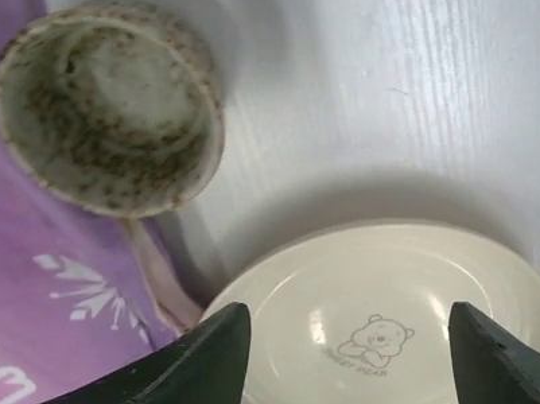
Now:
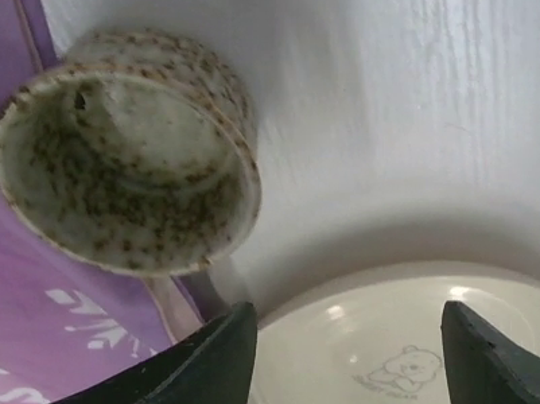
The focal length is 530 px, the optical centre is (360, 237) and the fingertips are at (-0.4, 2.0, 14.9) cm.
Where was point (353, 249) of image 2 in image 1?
[316, 211]
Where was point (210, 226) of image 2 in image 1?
[182, 172]
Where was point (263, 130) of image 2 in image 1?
[230, 95]
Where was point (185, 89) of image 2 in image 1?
[158, 33]
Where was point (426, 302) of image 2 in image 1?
[389, 265]
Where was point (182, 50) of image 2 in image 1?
[158, 13]
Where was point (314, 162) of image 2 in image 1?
[276, 125]
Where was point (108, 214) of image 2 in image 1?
[92, 165]
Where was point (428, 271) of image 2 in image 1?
[388, 231]
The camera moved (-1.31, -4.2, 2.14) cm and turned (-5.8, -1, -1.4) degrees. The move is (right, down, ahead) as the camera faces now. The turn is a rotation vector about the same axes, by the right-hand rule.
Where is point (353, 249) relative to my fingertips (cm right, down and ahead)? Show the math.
In image 1: (316, 211)
Lens distortion: small
With the camera's turn undone = (316, 211) rotated by (5.8, 1, 1.4) degrees = (326, 156)
Disparity in y = 156 - 249 = -93 px
Pixels from centre = 156 - 237 = -81 px
Depth = (focal length * move down - pixels from centre * move ahead) / disparity = (530 * (-4.2) - (-81) * 2.14) / (-93) = (-2226 - (-173.34)) / (-93) = -2052.66 / (-93) = 22.1 cm
Right of the camera = (x - centre x) * depth / focal length = (353 - 360) * 22.1 / 530 = -0.3 cm
Down from the camera = (y - centre y) * depth / focal length = (249 - 237) * 22.1 / 530 = 0.5 cm
From the fingertips = (right, down, depth) - fingertips = (-0.3, 0.5, 22.1) - (-0.4, 2.0, 14.9) = (0.1, -1.5, 7.2) cm
Between the fingers? no
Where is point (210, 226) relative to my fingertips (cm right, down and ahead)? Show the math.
In image 1: (182, 172)
Lens distortion: small
With the camera's turn undone = (182, 172) rotated by (5.8, 1, 1.4) degrees = (191, 113)
Disparity in y = 113 - 226 = -113 px
Pixels from centre = 113 - 237 = -124 px
Depth = (focal length * move down - pixels from centre * move ahead) / disparity = (530 * (-4.2) - (-124) * 2.14) / (-113) = (-2226 - (-265.36)) / (-113) = -1960.64 / (-113) = 17.4 cm
Right of the camera = (x - centre x) * depth / focal length = (210 - 360) * 17.4 / 530 = -4.9 cm
Down from the camera = (y - centre y) * depth / focal length = (226 - 237) * 17.4 / 530 = -0.4 cm
From the fingertips = (right, down, depth) - fingertips = (-4.9, -0.4, 17.4) - (-0.4, 2.0, 14.9) = (-4.5, -2.4, 2.5) cm
Between the fingers? no
